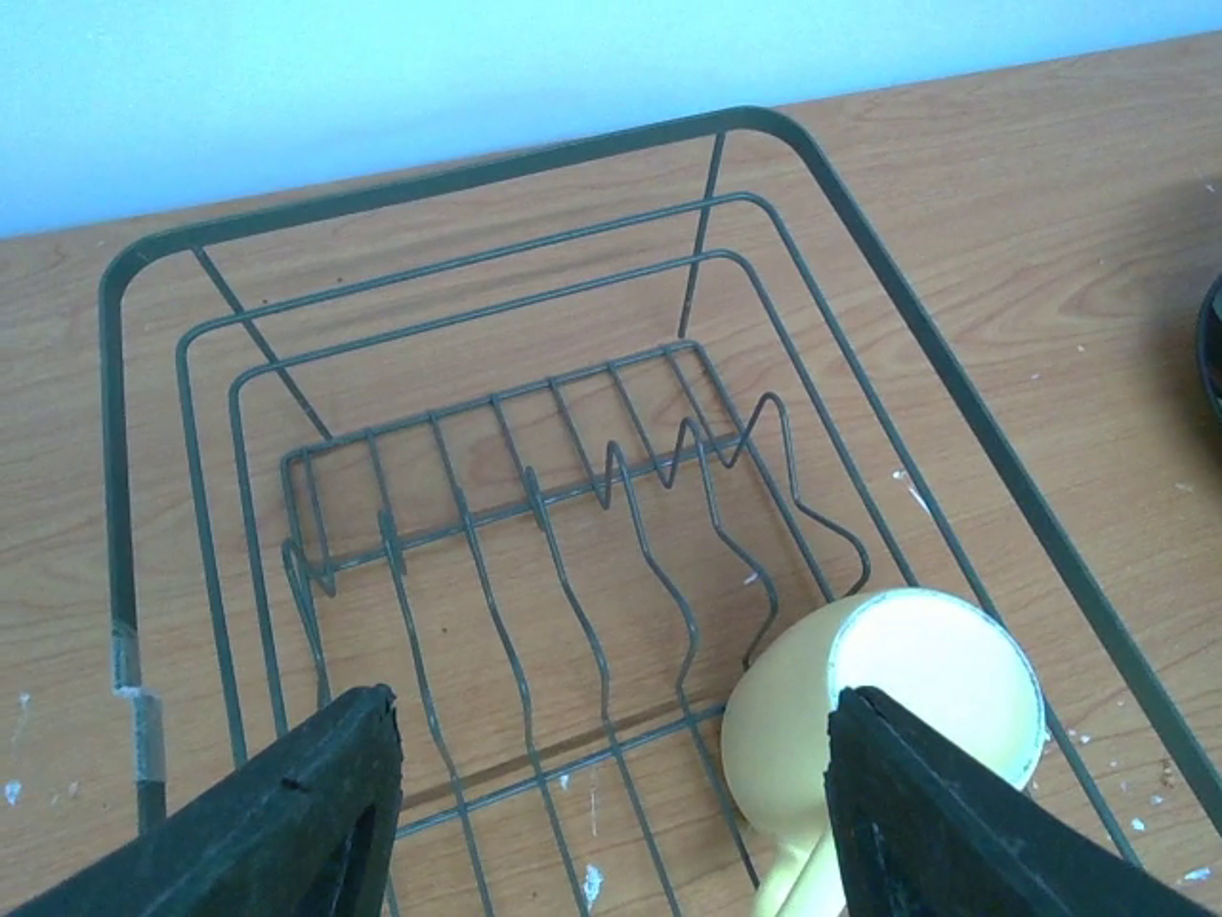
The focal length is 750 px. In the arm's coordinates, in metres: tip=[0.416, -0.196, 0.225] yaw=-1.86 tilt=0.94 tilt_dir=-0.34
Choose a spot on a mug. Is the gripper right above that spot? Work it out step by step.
Mug: at (923, 644)
Where the gripper would land: (579, 828)
Gap right in the image ≈ 0.088 m
Gap up in the image ≈ 0.039 m
Image right, in the arm's axes = (cos(yaw), sin(yaw)) = (cos(-1.86), sin(-1.86)) = (-0.285, -0.958)
Image up, in the arm's axes = (-sin(yaw), cos(yaw)) = (0.958, -0.285)
Move = gap right × image right + gap up × image up = 0.088 × (-0.285, -0.958) + 0.039 × (0.958, -0.285) = (0.012, -0.095) m
New position = tip + move = (0.416, -0.196) + (0.012, -0.095) = (0.428, -0.291) m
Length of the move = √(0.012² + (-0.095)²) = 0.096 m
Lined up (within 0.02 m)? 0.096 ≥ 0.02, so no
